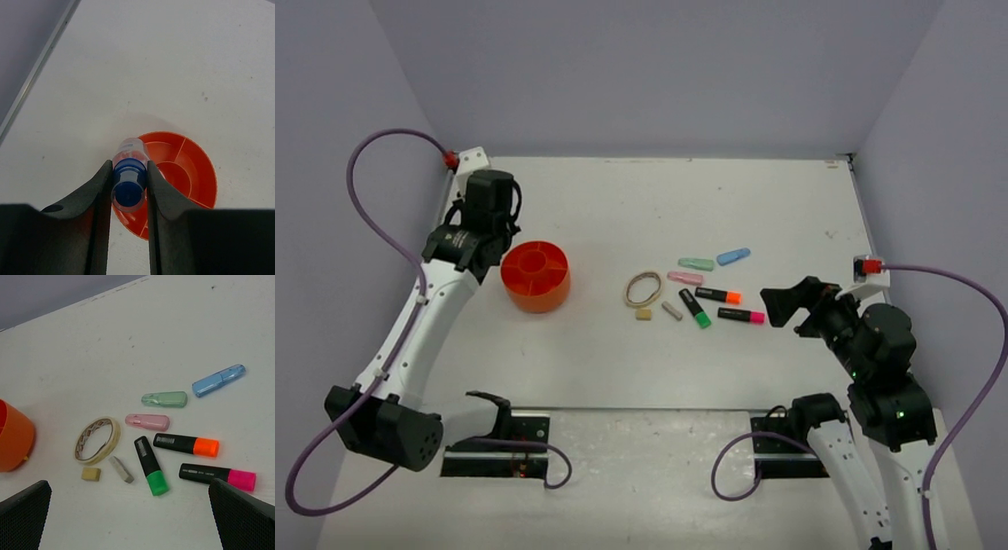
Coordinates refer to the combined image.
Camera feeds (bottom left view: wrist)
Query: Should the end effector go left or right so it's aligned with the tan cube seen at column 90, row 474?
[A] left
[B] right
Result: A
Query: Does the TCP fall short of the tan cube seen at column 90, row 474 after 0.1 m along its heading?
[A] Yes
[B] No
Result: A
